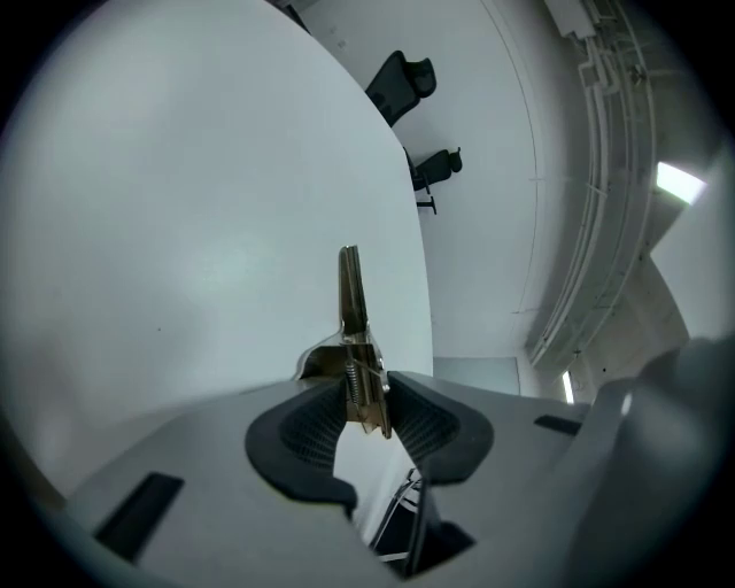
1. Estimate how far from the lens the spot at (341,192) is. Report lengths in centimetres. Leave out the unit.
16
2. Find the distance between the spot at (511,179) and the camera. Report lengths in centimetres. Leave out the unit.
151
3. Please report how much more distance separates the camera from the spot at (472,340) than from the spot at (408,223). Report lengths in centimetres. Leave out the unit.
324
4. Give me the range from the camera to the spot at (510,224). Report lengths in centimetres. Leave out the unit.
187
